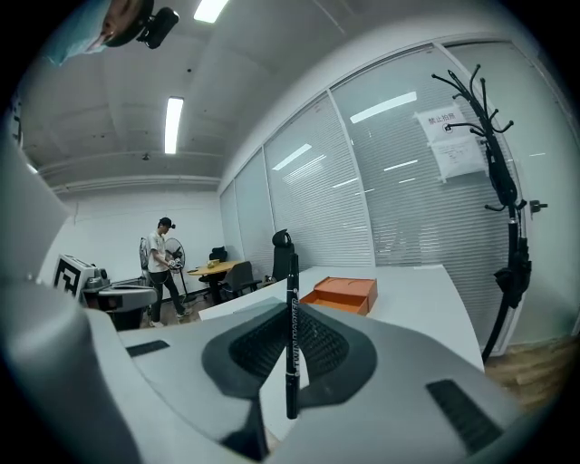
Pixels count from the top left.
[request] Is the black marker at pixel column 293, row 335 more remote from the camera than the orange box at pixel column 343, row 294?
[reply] No
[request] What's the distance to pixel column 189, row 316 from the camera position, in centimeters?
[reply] 182.3 cm.
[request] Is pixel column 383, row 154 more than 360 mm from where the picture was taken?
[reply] Yes
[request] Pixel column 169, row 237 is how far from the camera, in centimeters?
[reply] Roughly 267.7 cm from the viewpoint.
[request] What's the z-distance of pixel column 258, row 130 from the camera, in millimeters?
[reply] 1791 mm from the camera.
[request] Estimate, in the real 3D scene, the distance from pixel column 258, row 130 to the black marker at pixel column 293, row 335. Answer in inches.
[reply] That's roughly 96.7 in.
